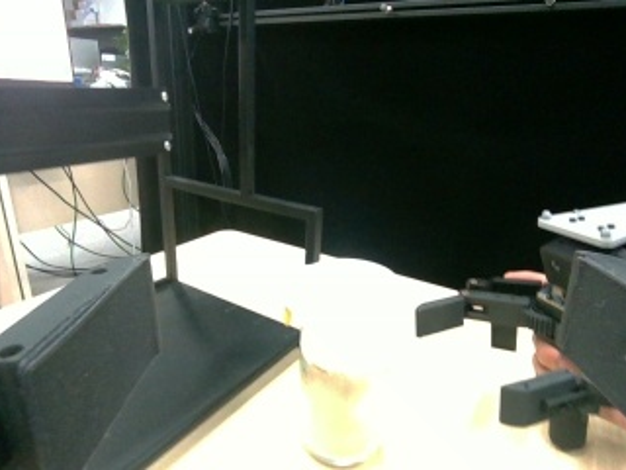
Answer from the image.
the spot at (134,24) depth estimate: 119.6 centimeters.
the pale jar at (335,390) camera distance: 23.9 centimeters.
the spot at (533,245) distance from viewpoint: 100.3 centimeters.
